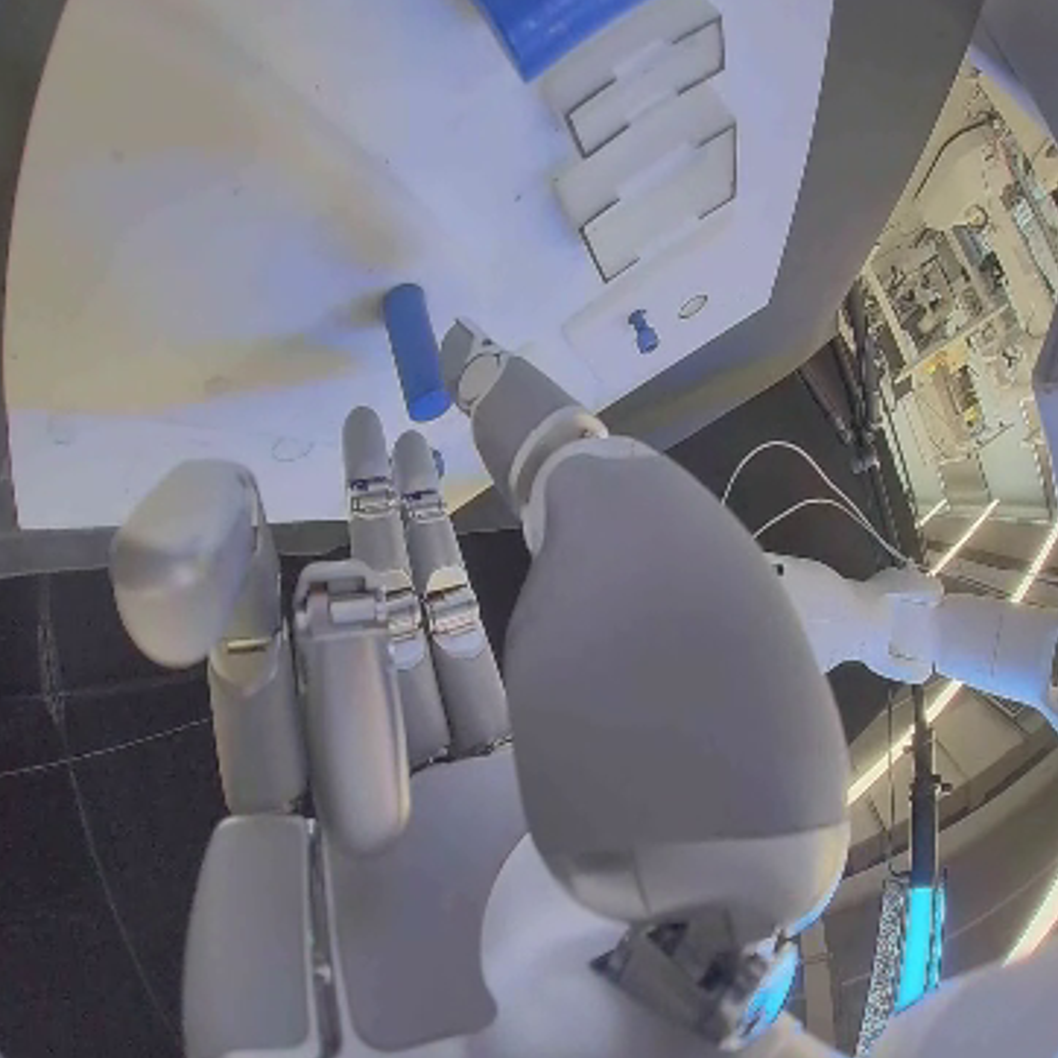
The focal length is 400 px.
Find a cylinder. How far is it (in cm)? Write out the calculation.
Location: (404, 308)
Opposite edges: (399, 288), (432, 418)
Apparent span = √((432 − 399)² + (418 − 288)²) = 134 px
True span ≈ 4.3 cm
Distance from the camera = focal length × true span ÷ apparent span = 400 × 4.3 ÷ 134 = 12.8 cm
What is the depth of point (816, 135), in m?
0.135
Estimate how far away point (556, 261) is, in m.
0.167
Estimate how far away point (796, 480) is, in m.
0.671
